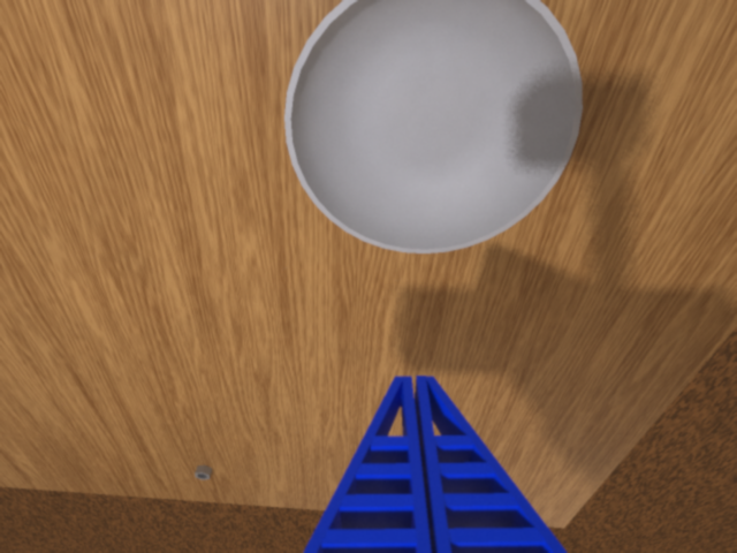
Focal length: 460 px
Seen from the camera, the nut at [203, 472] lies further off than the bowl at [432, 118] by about 25.9 cm.
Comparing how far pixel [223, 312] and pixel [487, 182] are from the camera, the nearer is pixel [487, 182].
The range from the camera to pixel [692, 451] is 207.4 cm.
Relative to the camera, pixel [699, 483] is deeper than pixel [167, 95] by 202.2 cm.
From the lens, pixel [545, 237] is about 28.8 cm away.
